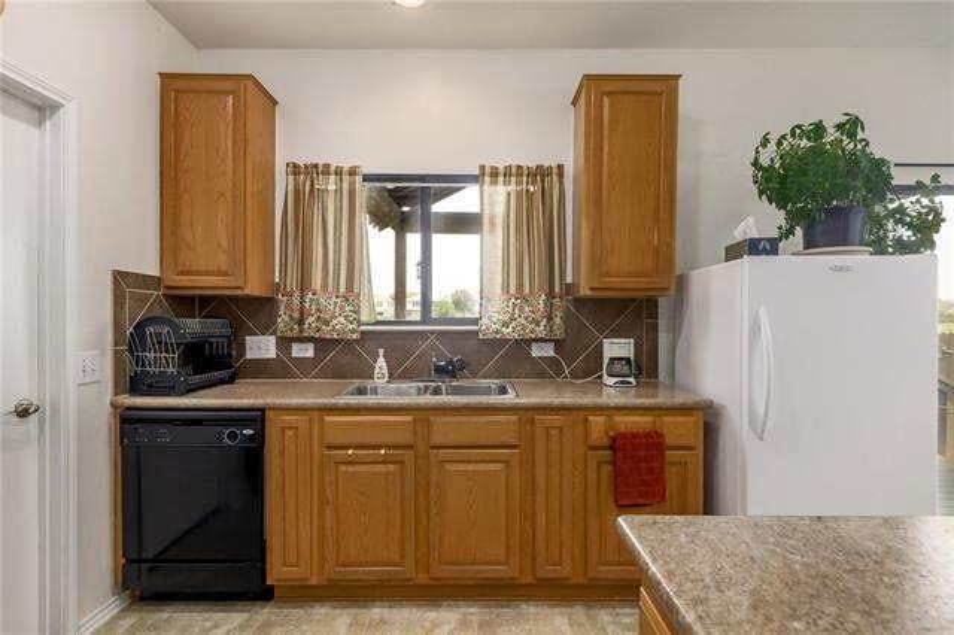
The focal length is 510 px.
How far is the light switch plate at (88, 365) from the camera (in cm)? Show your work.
Edges: (89, 350), (89, 384)
Actual size: about 14.2 cm
Size in pixels = 384 - 350 = 34 px
Depth = focal length * actual size / size in pixels = 510 * 14.2 / 34 = 213.0 cm
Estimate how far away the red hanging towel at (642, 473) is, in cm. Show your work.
Edges: (638, 430), (638, 507)
Actual size: about 34.9 cm
Size in pixels = 507 - 430 = 77 px
Depth = focal length * actual size / size in pixels = 510 * 34.9 / 77 = 231.2 cm
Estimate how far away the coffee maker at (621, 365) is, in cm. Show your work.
Edges: (619, 338), (619, 387)
Actual size: about 26.6 cm
Size in pixels = 387 - 338 = 49 px
Depth = focal length * actual size / size in pixels = 510 * 26.6 / 49 = 276.9 cm
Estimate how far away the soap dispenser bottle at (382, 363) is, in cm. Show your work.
Edges: (381, 348), (381, 383)
Actual size: about 19.8 cm
Size in pixels = 383 - 348 = 35 px
Depth = focal length * actual size / size in pixels = 510 * 19.8 / 35 = 288.5 cm
